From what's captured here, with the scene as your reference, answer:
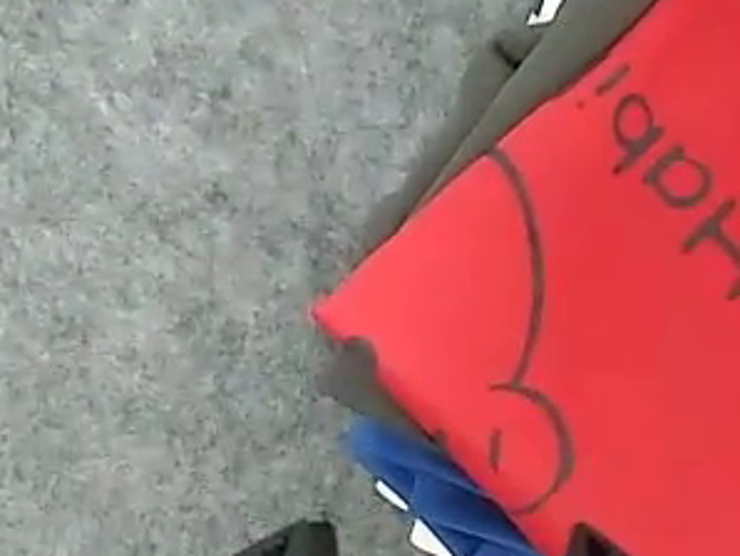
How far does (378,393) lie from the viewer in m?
0.228

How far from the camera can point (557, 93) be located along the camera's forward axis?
0.241m

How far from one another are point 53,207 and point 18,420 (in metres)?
0.052

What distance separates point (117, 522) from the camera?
27.3 cm

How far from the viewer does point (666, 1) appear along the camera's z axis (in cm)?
24.8

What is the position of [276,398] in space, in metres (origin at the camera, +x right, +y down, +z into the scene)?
(-0.023, 0.030, 0.279)

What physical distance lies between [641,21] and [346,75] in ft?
0.243

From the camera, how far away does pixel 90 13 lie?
0.275m

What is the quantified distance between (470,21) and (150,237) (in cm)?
9.6

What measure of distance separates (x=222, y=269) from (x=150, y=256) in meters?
0.017

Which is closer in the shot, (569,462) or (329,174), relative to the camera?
(569,462)

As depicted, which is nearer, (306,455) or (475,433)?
(475,433)

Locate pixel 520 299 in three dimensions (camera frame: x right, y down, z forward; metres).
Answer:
(0.030, 0.004, 0.224)

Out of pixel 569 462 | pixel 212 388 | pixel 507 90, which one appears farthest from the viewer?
pixel 212 388

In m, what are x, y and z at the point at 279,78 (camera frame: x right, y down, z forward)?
(-0.022, -0.049, 0.280)

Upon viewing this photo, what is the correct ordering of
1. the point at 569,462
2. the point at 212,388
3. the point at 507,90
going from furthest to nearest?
1. the point at 212,388
2. the point at 507,90
3. the point at 569,462

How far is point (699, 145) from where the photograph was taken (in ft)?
0.782

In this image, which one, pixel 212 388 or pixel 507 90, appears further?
pixel 212 388

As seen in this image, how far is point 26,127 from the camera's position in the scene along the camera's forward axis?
27.3 cm

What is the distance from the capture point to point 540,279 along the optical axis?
225 millimetres

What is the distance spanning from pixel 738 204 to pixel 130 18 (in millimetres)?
148

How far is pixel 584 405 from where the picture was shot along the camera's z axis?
0.712 feet
